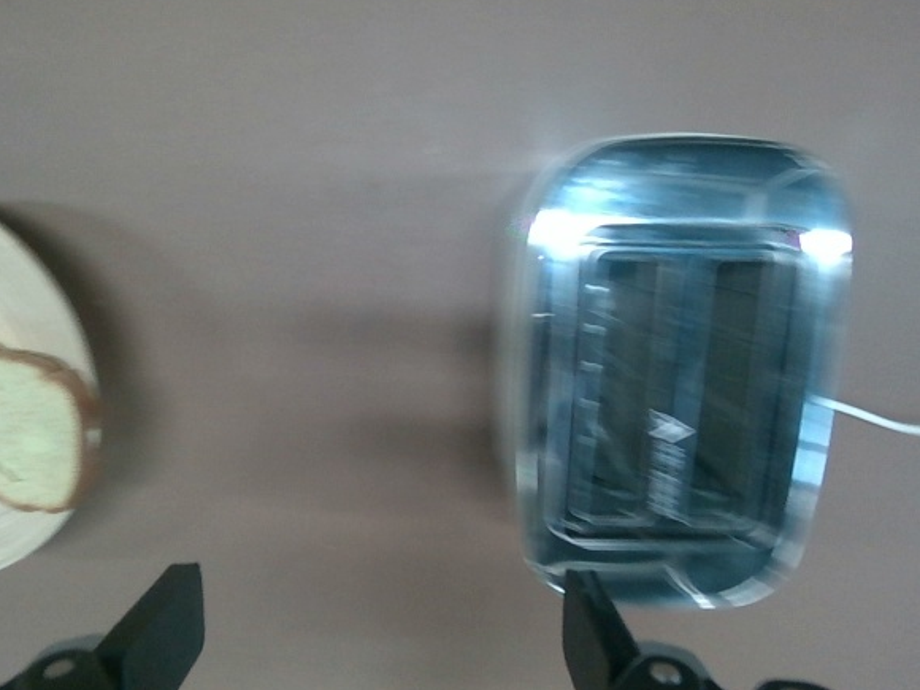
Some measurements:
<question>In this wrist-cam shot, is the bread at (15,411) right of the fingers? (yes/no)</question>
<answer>No.</answer>
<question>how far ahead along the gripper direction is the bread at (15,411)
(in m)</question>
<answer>0.299 m.</answer>
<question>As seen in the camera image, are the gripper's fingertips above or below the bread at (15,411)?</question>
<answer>Below.</answer>
